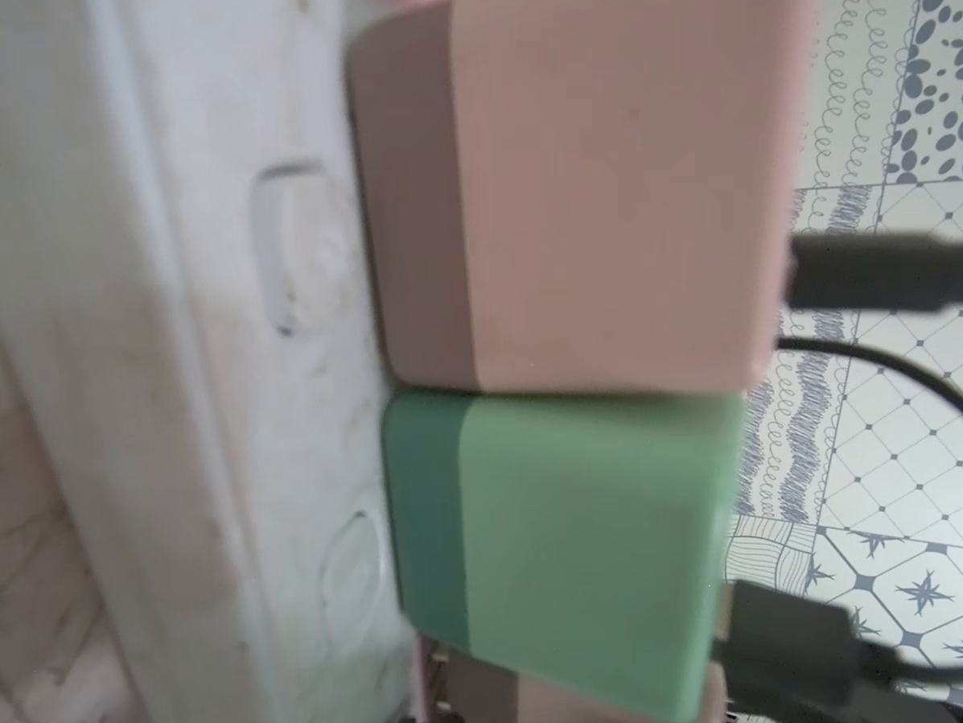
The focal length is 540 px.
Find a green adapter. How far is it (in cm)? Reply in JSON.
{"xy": [558, 501], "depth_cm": 6.7}
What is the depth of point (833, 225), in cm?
59.0
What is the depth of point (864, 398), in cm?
61.6
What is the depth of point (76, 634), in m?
0.072
